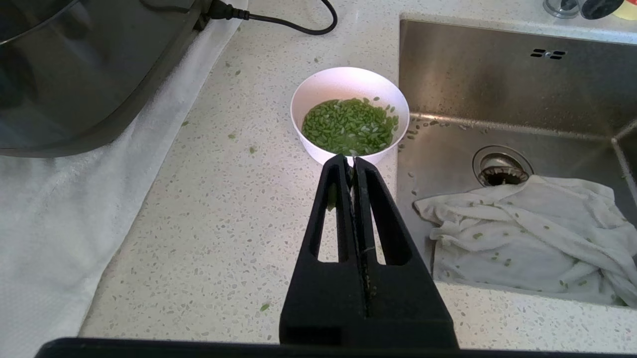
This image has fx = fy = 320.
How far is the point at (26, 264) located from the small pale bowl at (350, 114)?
36 cm or so.
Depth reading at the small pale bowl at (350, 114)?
It's about 37 cm away.
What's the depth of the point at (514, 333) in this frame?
About 27 cm from the camera.
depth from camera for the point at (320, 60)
Close to 44 cm.
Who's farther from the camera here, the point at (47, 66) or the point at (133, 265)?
The point at (133, 265) lies farther out.
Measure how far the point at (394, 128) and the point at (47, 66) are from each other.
29 cm or so.
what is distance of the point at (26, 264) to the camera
Close to 31 cm.
